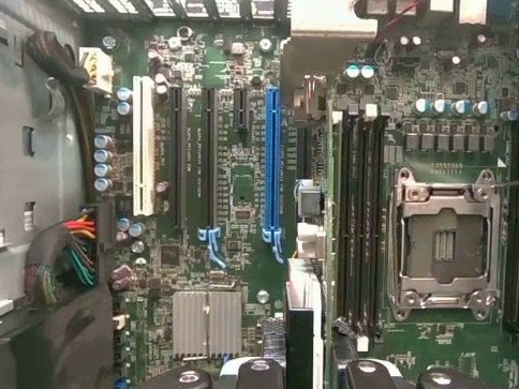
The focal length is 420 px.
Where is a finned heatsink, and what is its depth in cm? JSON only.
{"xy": [207, 322], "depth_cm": 27.7}
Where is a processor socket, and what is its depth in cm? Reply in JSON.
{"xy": [447, 245], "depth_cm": 28.3}
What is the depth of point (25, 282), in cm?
20.7
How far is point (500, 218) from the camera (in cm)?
28.3
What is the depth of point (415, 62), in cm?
26.6
